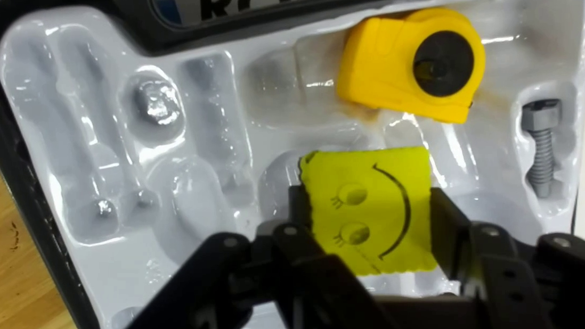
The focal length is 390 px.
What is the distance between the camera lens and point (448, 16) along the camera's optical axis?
0.577 ft

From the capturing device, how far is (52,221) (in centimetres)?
19.2

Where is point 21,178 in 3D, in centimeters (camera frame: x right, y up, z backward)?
(-12.6, -0.7, -18.3)

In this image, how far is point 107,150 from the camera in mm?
186

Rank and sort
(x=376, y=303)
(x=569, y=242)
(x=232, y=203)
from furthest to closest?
1. (x=232, y=203)
2. (x=569, y=242)
3. (x=376, y=303)

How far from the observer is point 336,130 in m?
0.189

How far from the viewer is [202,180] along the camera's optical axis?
202 mm

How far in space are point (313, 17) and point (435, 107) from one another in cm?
7.1

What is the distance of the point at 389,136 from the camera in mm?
213

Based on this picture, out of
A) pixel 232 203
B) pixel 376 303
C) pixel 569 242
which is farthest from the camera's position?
pixel 232 203

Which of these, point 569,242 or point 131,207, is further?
point 131,207

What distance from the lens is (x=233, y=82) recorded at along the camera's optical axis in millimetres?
178

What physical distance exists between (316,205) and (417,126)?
0.308 feet

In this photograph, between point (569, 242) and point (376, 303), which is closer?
point (376, 303)

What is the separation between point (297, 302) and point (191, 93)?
0.367 ft

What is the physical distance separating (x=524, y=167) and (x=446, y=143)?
0.041 meters

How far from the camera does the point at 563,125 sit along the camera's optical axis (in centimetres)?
19.0

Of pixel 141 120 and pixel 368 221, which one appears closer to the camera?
pixel 368 221

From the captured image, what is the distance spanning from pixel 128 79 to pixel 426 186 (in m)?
0.133

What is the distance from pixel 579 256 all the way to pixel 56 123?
20.3 centimetres

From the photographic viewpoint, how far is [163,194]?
0.200 metres

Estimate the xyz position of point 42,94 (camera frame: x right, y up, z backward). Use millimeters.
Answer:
(-108, 30, -170)

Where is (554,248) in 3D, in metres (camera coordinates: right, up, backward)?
(0.076, -0.025, -0.114)
